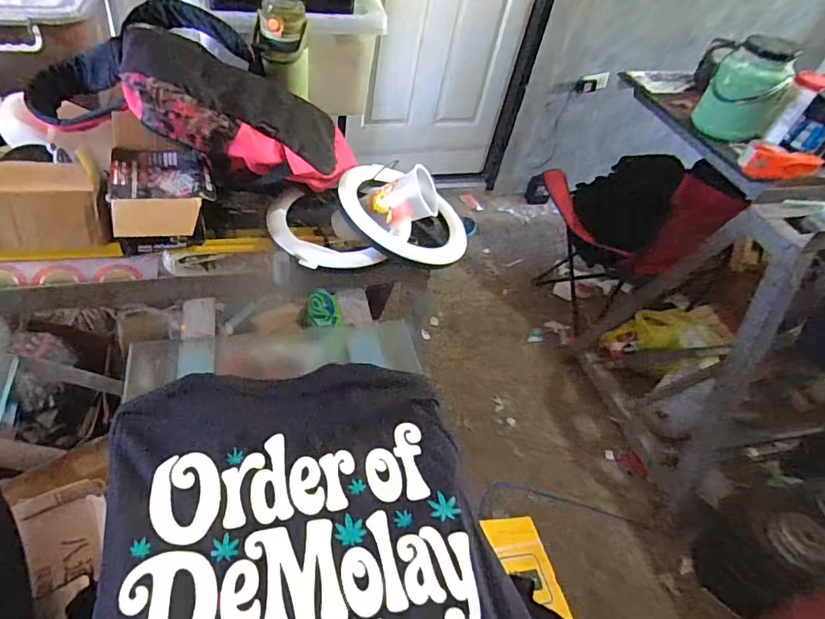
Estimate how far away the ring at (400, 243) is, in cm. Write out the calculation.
Edge pixels: (339, 179), (464, 255)
Real size ≈ 24.7 cm
Size in pixels = √((464 − 339)² + (255 − 179)²) = 146 px
Focal length ≈ 510 px
Distance = focal length × real size / size in pixels = 510 × 24.7 / 146 = 86.3 cm
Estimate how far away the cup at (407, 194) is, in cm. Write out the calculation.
Edge pixels: (370, 212), (430, 174)
Real size ≈ 12.1 cm
Size in pixels = √((430 − 370)² + (212 − 174)²) = 71 px
Distance = focal length × real size / size in pixels = 510 × 12.1 / 71 = 86.9 cm
